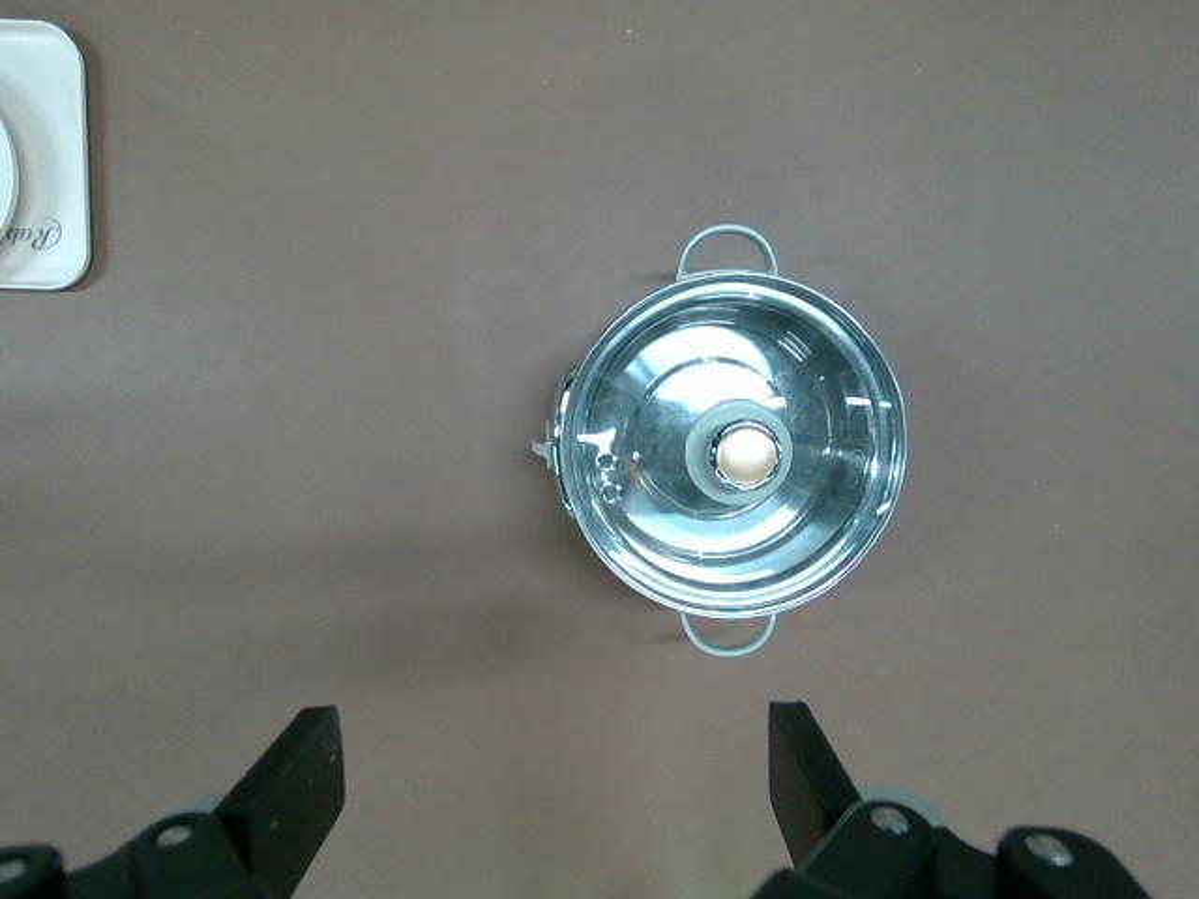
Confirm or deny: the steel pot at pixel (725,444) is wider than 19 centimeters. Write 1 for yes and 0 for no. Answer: 1
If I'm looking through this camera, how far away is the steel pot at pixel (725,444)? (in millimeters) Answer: 463 millimeters
